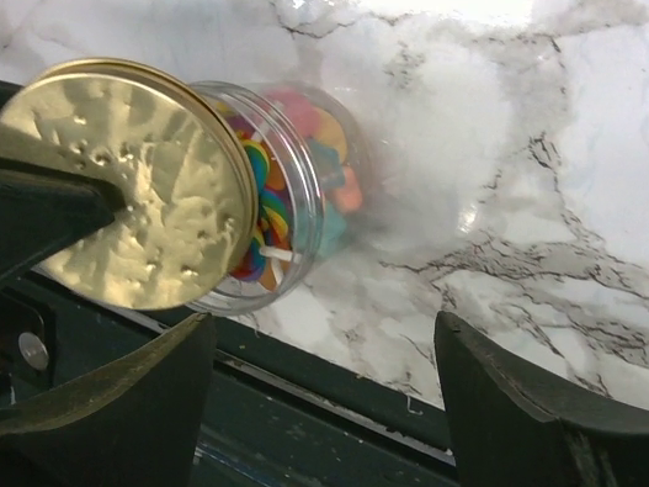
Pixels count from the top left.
Q: If I'm looking through this camera, how far away is the gold lid near 113,121 in cm?
A: 14.0
Q: L/R offset to the gold lid near 113,121 from the tips in cm? Use signs: + is right.
A: -6.1
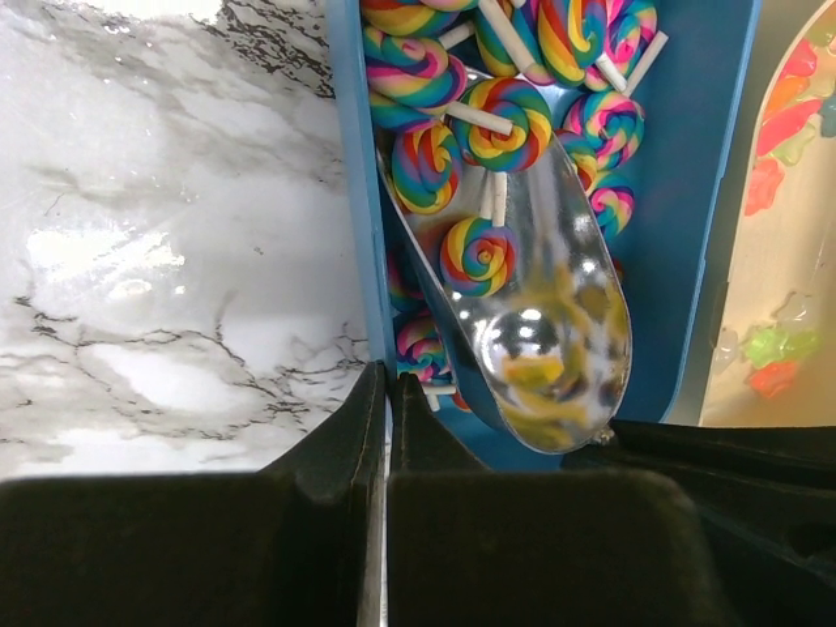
Q: If I'm looking through this camera, how far away is the blue plastic tray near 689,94 in cm?
A: 14.7
Q: L/R offset to the blue plastic tray from the tips in cm? Use signs: + is right.
A: 8.4
